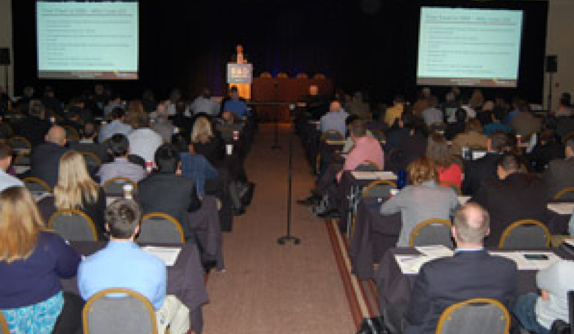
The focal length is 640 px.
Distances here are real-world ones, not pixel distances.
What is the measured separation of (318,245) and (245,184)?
2256mm

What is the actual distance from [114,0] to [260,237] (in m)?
13.0

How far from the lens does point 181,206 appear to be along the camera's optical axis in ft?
17.4

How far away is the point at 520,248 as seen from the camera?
4812 mm

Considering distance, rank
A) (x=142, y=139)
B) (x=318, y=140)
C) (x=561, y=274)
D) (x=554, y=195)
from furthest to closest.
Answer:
(x=318, y=140) → (x=142, y=139) → (x=554, y=195) → (x=561, y=274)

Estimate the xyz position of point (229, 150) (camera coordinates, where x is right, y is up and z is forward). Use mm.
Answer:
(-756, 220, 8436)

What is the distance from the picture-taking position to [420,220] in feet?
16.8

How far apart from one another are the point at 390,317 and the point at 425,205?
134 cm

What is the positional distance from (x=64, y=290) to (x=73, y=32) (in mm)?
15675

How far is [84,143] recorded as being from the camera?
27.2 feet

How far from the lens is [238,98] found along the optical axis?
14563mm

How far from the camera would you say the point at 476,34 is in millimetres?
18425

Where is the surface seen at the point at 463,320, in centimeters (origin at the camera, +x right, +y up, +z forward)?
(91, -79, 331)

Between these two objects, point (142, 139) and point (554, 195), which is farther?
point (142, 139)

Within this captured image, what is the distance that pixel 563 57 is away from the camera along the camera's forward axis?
19779mm

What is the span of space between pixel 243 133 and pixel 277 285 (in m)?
6.25

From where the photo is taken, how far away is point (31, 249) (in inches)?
133

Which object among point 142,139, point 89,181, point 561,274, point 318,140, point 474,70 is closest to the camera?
point 561,274

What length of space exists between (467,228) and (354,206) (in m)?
3.78

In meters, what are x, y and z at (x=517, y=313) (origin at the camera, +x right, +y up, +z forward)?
(1.35, -0.86, 3.77)

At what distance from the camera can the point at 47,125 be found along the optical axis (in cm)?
1004

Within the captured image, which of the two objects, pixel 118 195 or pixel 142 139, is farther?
pixel 142 139

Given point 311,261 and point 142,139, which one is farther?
point 142,139
